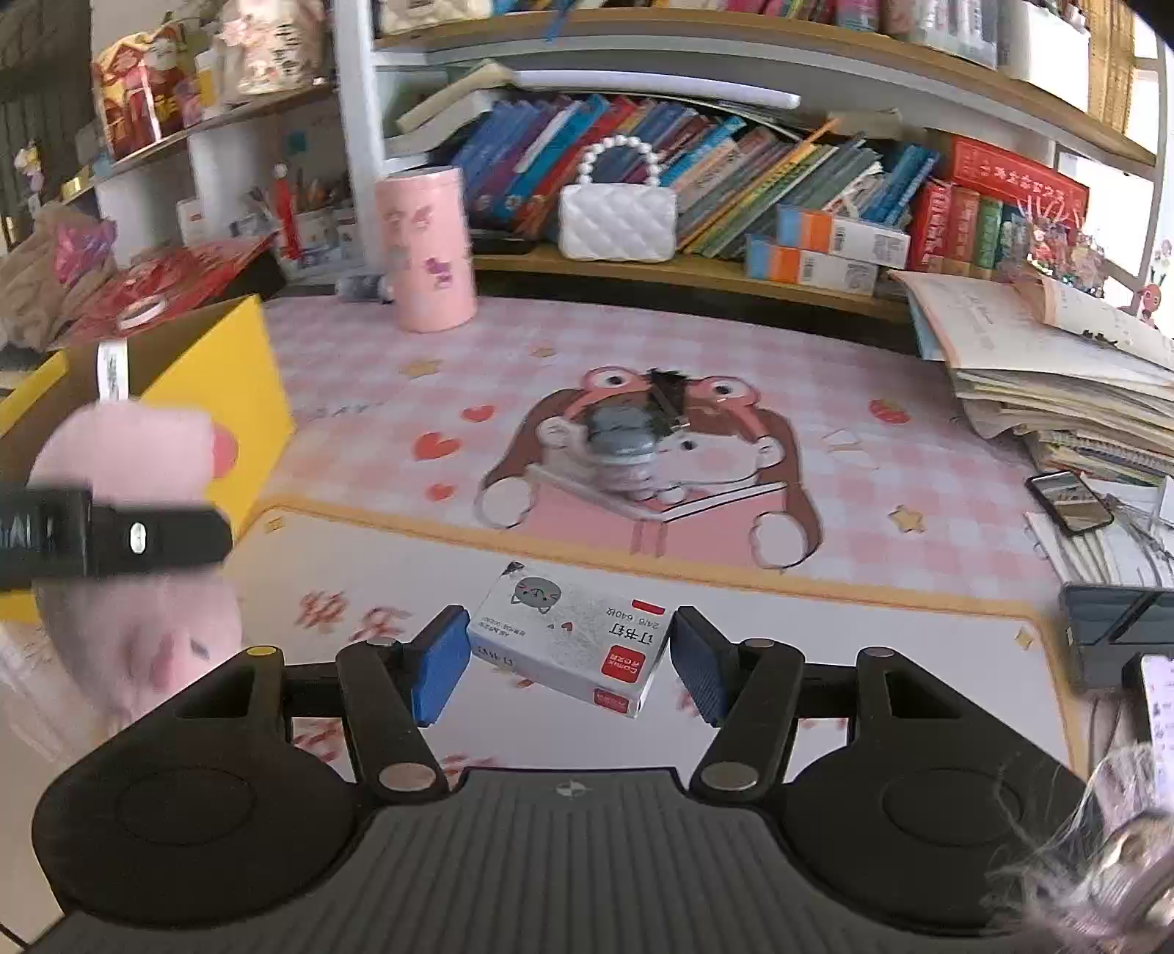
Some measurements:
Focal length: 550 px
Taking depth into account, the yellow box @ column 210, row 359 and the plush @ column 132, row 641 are 24 cm apart.
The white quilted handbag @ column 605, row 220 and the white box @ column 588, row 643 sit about 53 cm from each other.
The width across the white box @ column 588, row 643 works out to 3 cm.
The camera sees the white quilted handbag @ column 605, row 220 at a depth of 55 cm.
